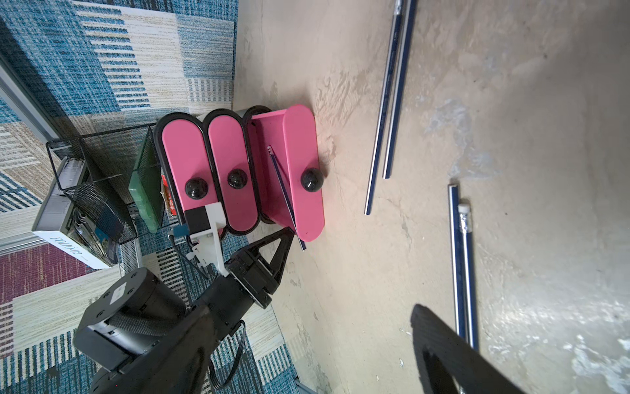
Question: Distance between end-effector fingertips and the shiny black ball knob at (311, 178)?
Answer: 0.210 m

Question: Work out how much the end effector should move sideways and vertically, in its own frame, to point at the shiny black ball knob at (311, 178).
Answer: left by 0.001 m, down by 0.024 m

